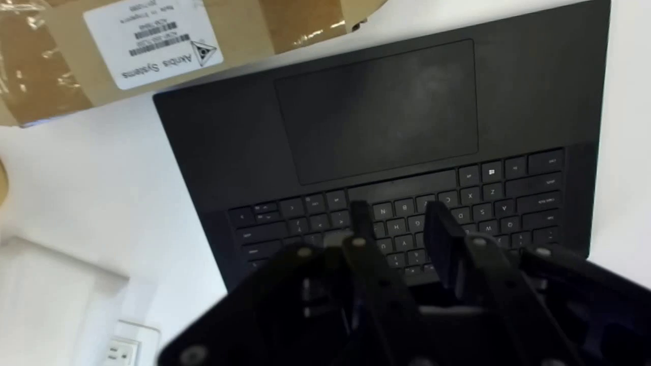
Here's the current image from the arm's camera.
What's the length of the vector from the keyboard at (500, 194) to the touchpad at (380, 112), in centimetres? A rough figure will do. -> 13cm
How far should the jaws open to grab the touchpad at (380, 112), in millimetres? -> That'd be about 87mm.
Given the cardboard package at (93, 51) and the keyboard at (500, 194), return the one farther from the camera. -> The keyboard is more distant.
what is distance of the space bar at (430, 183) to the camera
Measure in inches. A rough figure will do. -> The space bar at (430, 183) sits about 12in away.
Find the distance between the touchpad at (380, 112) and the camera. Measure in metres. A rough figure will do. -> Estimated at 0.29m.
